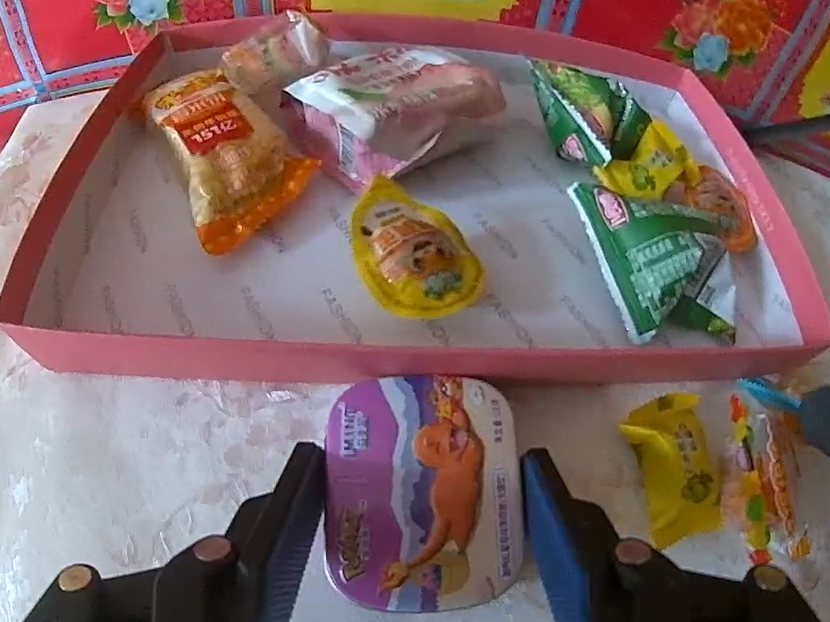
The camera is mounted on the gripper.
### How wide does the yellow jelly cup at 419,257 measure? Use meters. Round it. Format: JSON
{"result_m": 0.05}

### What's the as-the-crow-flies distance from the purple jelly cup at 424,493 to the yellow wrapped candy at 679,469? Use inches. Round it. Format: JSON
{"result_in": 3}

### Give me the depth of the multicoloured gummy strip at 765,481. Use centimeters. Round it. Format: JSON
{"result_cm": 10}

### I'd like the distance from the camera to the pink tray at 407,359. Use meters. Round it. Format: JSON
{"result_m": 0.12}

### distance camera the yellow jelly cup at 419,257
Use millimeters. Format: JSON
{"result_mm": 138}

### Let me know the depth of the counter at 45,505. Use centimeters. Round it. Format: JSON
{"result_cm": 11}

